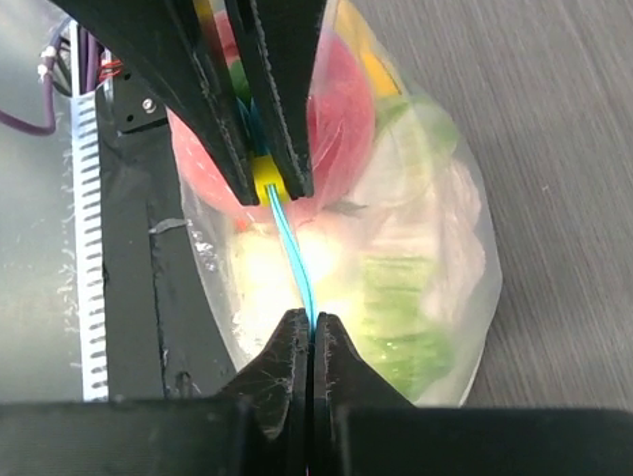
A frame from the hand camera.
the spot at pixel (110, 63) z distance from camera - 0.456 m
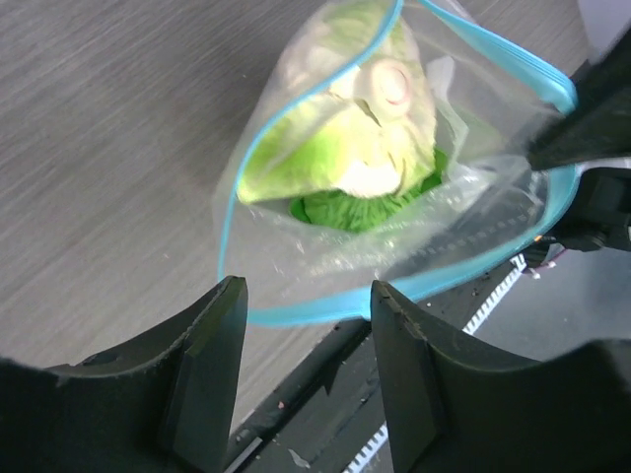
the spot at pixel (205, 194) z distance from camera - 0.333 m
